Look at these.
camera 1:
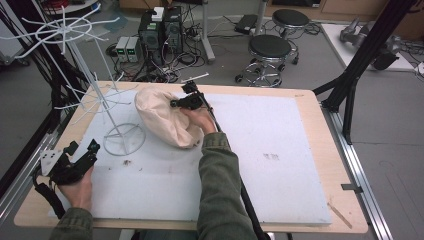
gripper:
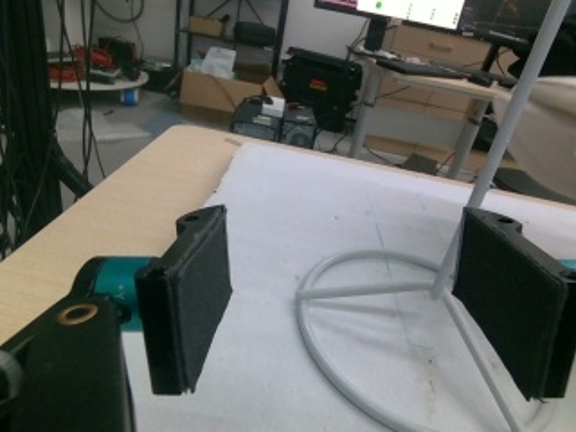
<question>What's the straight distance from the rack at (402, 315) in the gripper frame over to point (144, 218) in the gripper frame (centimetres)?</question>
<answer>19.8 cm</answer>
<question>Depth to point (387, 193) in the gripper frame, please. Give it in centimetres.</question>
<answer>37.4 cm</answer>
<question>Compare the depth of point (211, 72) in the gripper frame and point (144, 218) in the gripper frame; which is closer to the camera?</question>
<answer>point (144, 218) in the gripper frame</answer>
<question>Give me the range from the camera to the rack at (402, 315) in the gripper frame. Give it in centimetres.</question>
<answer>22.1 cm</answer>
